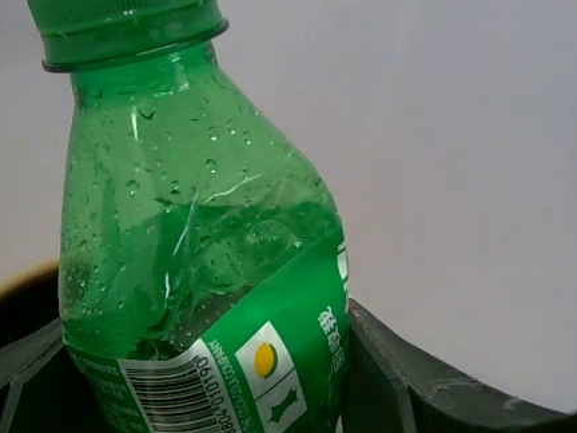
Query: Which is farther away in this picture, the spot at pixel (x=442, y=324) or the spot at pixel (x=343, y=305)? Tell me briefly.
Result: The more distant is the spot at pixel (x=442, y=324).
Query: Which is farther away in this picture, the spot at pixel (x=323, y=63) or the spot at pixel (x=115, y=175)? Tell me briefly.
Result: The more distant is the spot at pixel (x=323, y=63).
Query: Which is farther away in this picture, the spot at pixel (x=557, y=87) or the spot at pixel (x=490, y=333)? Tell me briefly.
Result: The more distant is the spot at pixel (x=490, y=333).
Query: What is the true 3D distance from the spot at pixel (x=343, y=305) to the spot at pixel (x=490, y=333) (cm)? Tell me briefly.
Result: Straight line: 52.4 cm.
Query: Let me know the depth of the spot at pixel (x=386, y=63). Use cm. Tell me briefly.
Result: Roughly 52.3 cm from the viewpoint.
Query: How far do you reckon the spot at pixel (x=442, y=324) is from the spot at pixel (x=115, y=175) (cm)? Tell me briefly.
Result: Approximately 56.0 cm.
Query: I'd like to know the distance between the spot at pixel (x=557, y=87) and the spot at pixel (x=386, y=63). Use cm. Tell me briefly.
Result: 15.0 cm
